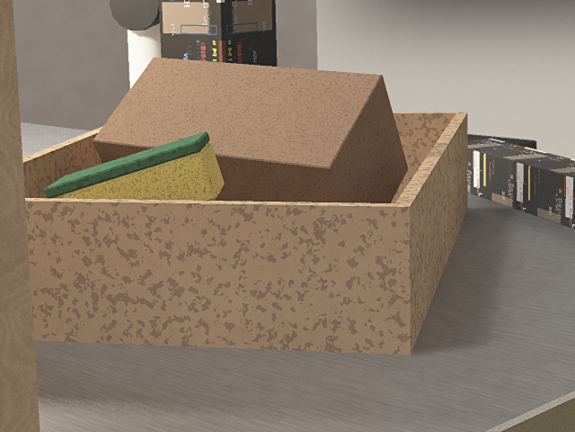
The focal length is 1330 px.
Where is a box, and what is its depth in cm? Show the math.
Position in the image: (268, 129)
Endpoints: (106, 122), (400, 145)
Apparent size = √((400 − 106)² + (145 − 122)²) = 295 px
Real size ≈ 19.6 cm
Depth = focal length × real size ÷ apparent size = 1330 × 19.6 ÷ 295 = 88.4 cm
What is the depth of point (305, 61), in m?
6.270
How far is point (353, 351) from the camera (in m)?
0.669
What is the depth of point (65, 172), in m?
0.886
